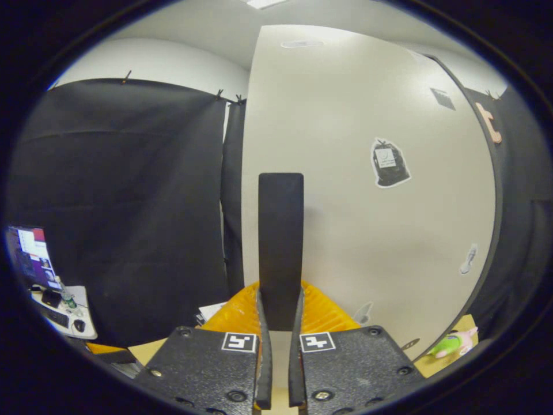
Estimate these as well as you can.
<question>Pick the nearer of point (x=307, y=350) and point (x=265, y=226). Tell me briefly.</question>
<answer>Closer: point (x=307, y=350)</answer>
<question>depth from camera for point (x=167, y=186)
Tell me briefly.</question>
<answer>Roughly 88.4 centimeters.</answer>
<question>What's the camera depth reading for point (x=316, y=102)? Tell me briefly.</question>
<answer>13.7 centimeters or so.</answer>
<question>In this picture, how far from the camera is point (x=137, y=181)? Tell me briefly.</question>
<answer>Around 77.7 centimeters.</answer>
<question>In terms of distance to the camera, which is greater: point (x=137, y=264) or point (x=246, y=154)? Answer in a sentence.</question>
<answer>It would be point (x=137, y=264).</answer>
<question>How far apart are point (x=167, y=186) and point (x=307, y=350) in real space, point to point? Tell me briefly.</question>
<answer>Close to 105.0 centimeters.</answer>
